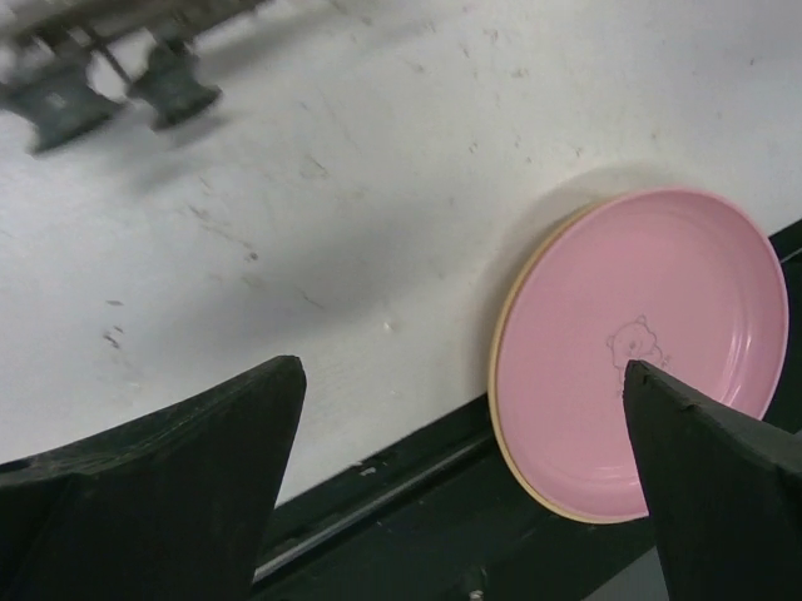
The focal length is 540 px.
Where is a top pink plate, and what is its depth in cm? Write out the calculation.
Location: (650, 284)
Edges: (504, 455), (764, 235)
Size in the image = sqrt((764 - 504)**2 + (455 - 235)**2) = 341 px
Real size ~ 19.8 cm
Depth = focal length * real size / size in the image = 540 * 19.8 / 341 = 31.4 cm
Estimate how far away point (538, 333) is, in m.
0.30
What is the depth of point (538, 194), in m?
0.30
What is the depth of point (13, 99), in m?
0.14
